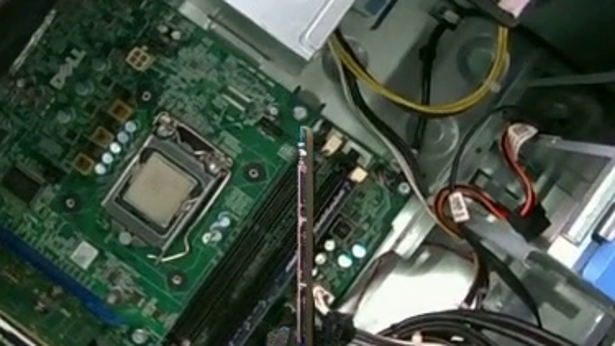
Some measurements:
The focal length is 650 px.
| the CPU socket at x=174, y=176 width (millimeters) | 50 |
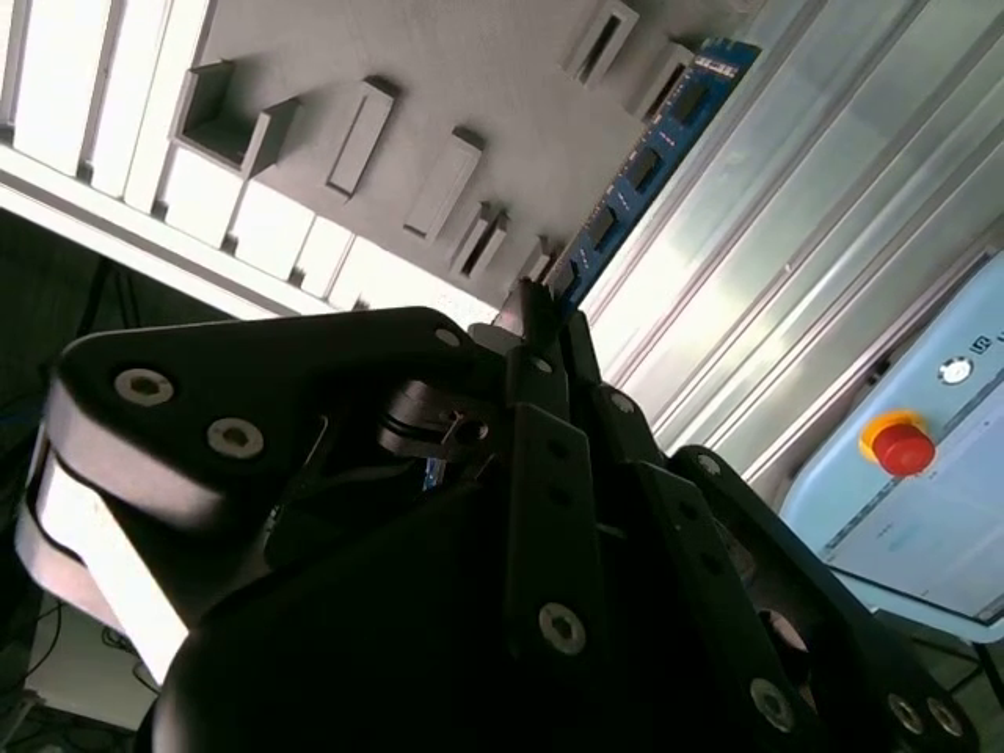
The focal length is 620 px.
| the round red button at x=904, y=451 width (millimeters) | 30 |
